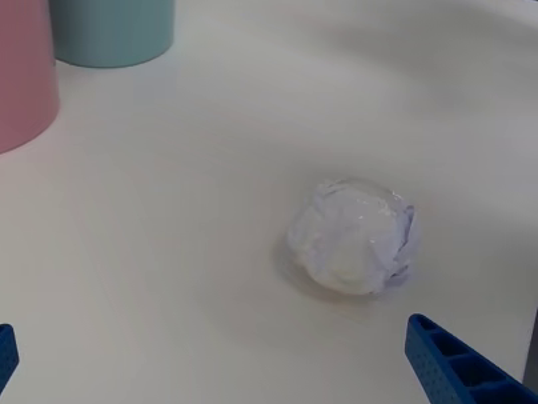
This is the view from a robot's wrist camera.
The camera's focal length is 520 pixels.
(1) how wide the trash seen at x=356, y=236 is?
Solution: My estimate is 72 millimetres.
